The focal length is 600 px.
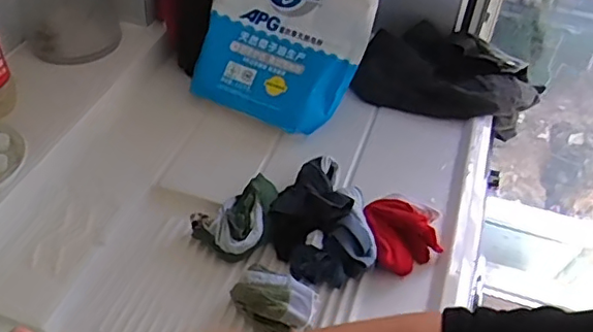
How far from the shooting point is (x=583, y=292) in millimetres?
1867

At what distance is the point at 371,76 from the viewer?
1.044 metres

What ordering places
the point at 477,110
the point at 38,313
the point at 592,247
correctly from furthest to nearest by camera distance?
the point at 592,247 > the point at 477,110 > the point at 38,313

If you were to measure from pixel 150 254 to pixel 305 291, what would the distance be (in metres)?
0.241

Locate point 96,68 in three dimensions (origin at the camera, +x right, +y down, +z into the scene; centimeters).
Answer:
(-34.5, -16.8, 102.9)

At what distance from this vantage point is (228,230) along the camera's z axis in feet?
2.476

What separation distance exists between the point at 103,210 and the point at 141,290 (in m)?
0.123

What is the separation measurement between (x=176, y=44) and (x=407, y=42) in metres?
0.420

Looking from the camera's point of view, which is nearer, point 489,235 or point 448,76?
point 448,76

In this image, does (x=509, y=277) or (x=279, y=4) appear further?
(x=509, y=277)

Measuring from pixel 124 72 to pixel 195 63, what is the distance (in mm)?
131

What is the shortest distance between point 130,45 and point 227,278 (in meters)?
0.505

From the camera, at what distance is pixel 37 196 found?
783 mm

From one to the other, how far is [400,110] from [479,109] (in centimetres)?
13.3

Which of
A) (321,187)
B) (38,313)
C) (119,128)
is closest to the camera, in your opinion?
(38,313)

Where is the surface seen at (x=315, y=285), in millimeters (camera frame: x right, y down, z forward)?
(24, 148, 740)

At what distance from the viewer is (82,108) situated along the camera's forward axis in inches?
40.94

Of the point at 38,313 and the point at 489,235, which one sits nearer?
the point at 38,313

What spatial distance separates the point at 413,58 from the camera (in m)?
1.089

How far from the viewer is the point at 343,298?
751 millimetres

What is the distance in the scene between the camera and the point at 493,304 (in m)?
1.784

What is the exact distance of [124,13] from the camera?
1.040 metres

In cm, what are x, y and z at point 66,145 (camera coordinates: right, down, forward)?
(-33.3, -2.9, 86.5)
